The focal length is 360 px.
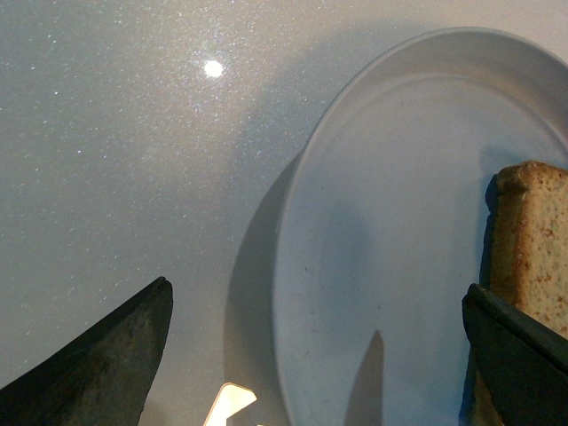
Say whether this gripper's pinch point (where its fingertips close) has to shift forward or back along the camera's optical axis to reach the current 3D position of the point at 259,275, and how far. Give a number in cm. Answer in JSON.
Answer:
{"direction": "forward", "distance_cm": 2.2}

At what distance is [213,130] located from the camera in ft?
0.410

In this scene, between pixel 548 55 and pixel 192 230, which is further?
pixel 548 55

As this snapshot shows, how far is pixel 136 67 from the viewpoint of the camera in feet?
0.390

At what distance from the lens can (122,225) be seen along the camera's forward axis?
0.369 feet

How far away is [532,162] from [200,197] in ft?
0.433

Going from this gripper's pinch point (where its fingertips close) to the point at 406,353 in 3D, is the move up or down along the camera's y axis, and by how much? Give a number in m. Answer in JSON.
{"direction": "down", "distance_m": 0.030}

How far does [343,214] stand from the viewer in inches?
5.05

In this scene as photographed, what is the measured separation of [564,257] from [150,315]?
0.492 ft

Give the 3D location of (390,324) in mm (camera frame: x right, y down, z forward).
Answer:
(40, 40, 131)

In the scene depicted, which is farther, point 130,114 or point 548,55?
point 548,55

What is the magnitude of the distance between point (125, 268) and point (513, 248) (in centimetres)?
14.1

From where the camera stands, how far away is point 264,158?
0.129 metres

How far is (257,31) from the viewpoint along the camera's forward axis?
0.442ft

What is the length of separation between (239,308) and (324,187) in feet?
0.167

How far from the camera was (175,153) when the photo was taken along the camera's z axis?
0.394ft

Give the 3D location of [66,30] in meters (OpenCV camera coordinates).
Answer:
(-0.070, -0.060, 0.113)

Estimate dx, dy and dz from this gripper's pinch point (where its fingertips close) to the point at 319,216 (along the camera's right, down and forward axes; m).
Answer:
(0.004, -0.022, 0.022)

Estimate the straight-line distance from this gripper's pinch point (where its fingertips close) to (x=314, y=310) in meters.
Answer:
0.021

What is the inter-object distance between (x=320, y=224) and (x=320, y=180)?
0.015 m

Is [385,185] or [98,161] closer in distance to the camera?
[98,161]

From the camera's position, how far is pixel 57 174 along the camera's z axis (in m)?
0.108

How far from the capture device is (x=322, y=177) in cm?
12.5

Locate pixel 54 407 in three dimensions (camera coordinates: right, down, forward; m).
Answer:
(-0.038, 0.031, 0.058)

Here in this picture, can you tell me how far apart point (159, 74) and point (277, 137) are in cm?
4.6
